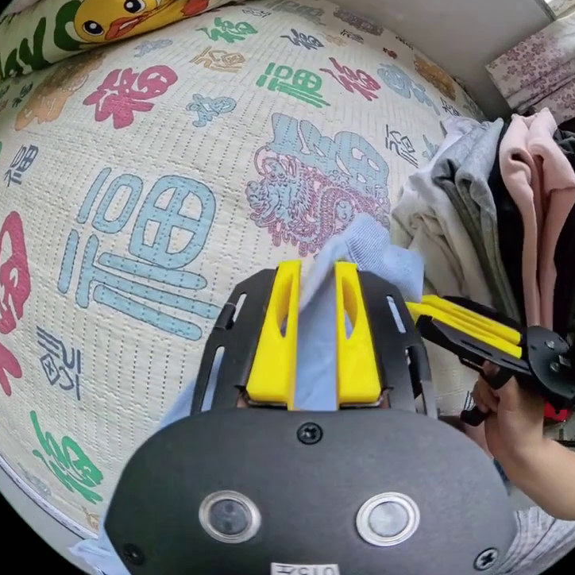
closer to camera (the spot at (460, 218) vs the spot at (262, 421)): The spot at (262, 421)
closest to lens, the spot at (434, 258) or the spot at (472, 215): The spot at (472, 215)
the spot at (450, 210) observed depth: 19.8 cm
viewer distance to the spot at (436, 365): 26.5 cm
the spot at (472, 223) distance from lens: 18.9 cm
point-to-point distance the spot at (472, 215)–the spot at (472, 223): 1.1 cm
